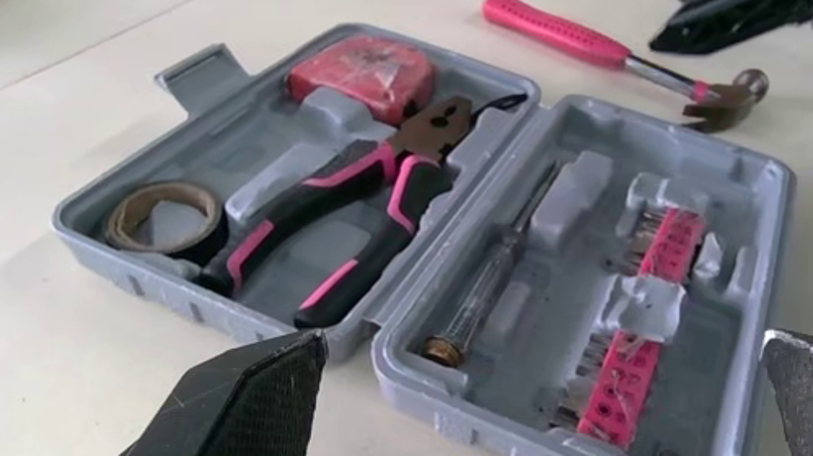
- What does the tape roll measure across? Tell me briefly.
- About 0.041 m.
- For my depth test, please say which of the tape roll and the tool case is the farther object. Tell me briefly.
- the tool case
